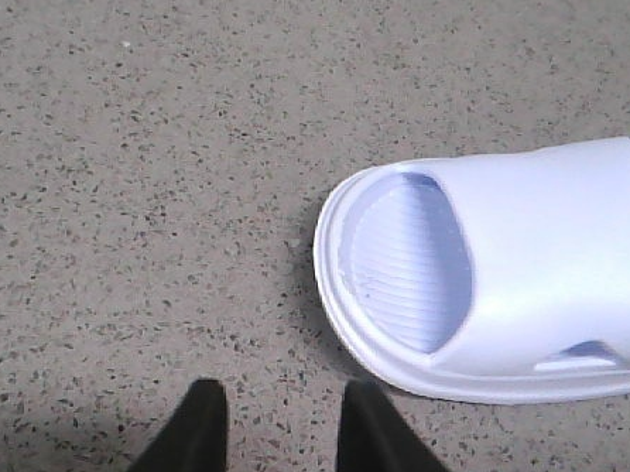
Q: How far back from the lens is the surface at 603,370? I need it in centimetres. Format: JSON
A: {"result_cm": 25.0}
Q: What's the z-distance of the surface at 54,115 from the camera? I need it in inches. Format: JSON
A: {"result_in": 10.5}
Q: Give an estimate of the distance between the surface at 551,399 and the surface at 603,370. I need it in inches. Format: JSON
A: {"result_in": 0.8}
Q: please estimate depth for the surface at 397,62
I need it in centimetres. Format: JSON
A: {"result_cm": 33.8}
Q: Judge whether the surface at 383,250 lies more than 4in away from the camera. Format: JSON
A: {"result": true}
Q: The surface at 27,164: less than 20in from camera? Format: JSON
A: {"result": true}
